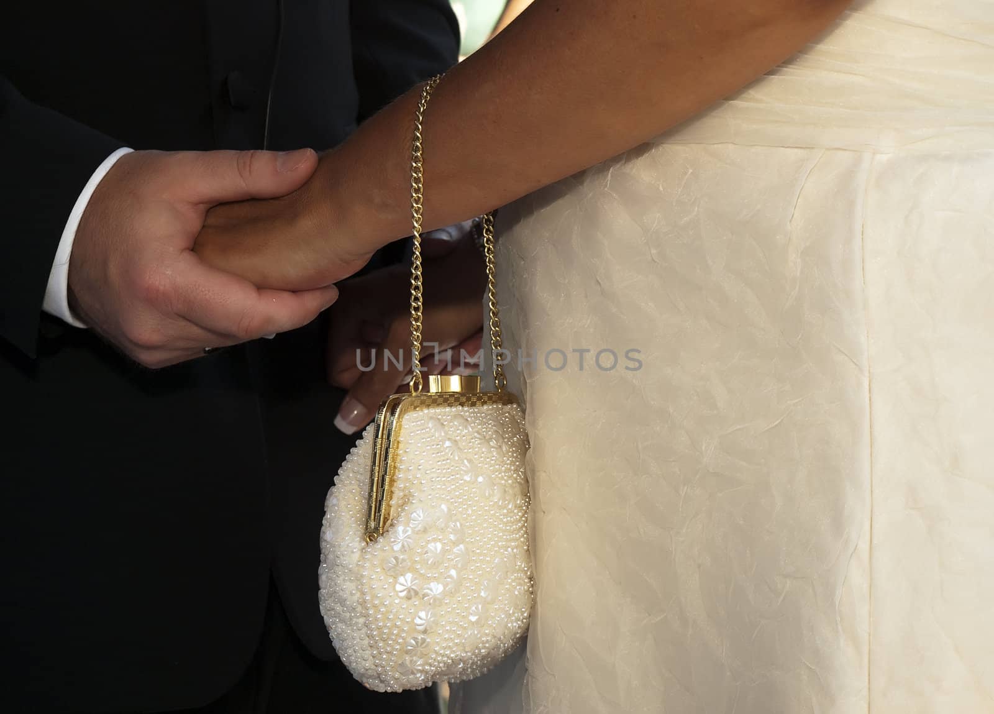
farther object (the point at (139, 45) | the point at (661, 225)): The point at (139, 45)
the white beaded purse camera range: 20.0 inches
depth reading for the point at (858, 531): 17.4 inches
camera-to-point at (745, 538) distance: 18.5 inches
